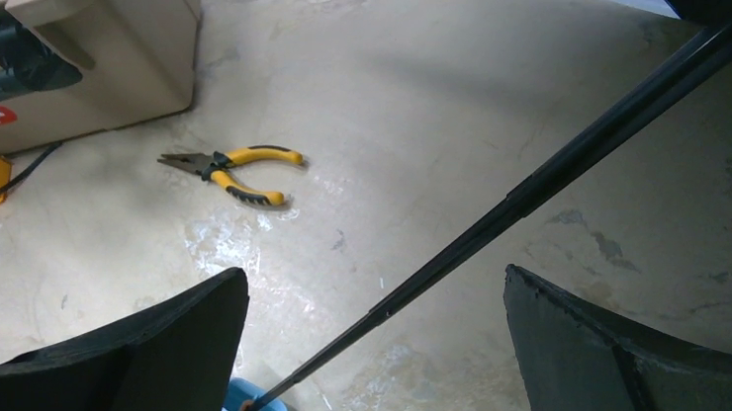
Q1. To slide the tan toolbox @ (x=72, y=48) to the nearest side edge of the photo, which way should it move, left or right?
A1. left

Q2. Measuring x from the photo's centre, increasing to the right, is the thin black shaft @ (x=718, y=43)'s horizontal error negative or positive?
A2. positive

